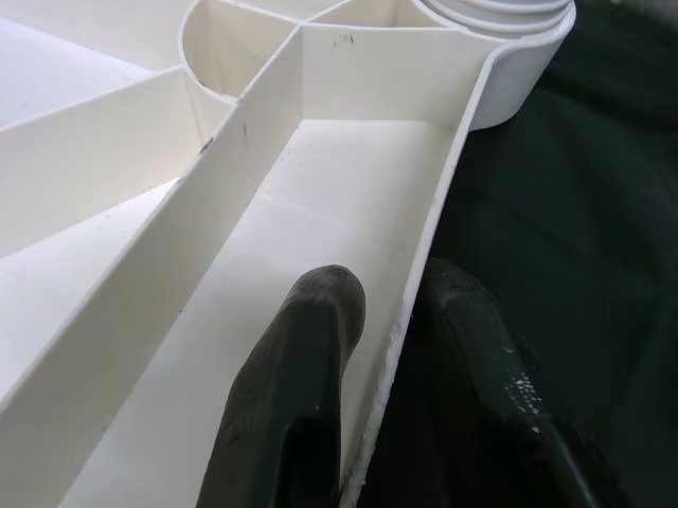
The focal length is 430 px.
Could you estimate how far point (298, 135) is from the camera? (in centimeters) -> 19.2
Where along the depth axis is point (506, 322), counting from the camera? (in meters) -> 0.069
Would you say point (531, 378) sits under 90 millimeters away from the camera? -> Yep
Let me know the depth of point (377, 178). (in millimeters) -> 178
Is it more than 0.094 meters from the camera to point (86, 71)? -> Yep
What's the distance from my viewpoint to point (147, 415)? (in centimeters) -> 12.3
